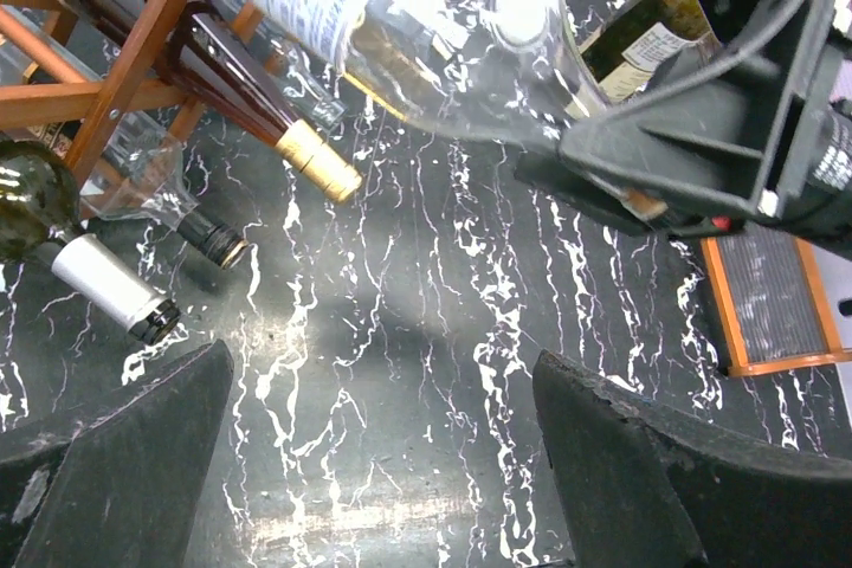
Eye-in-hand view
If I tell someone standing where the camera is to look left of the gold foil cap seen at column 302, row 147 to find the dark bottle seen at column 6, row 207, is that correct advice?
Yes.
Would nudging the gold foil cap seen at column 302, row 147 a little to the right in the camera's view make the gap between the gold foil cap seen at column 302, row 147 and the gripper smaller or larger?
Smaller.
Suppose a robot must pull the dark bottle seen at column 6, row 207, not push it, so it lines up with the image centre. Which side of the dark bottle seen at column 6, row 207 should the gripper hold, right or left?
Right.
